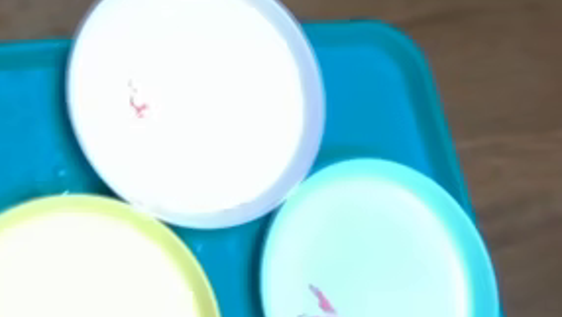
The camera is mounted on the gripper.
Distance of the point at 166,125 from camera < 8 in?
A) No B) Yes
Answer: A)
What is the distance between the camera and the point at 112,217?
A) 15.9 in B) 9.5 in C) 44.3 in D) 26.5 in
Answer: A)
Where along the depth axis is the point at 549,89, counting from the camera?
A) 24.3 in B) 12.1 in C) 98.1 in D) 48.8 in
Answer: A)
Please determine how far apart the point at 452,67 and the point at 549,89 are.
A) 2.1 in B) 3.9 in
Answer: B)
